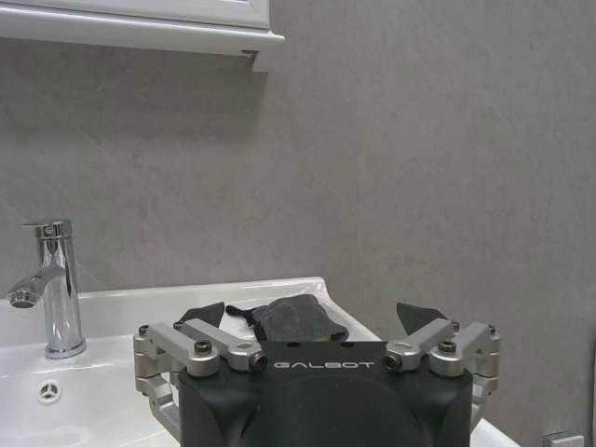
<question>Need the camera-distance difference: pixel (468, 309) minus pixel (95, 430). Use centimeters.</question>
<answer>24.4</answer>
<question>From this vantage point, how far off is pixel (208, 296), in centimeters?</question>
<answer>57.1</answer>
<question>Is the camera closer to pixel (82, 417) than to pixel (493, 73)? (Y/N)</question>
<answer>Y</answer>
<question>Which lies at a shorter distance from the camera: pixel (550, 230) or pixel (342, 324)?</question>
<answer>pixel (342, 324)</answer>
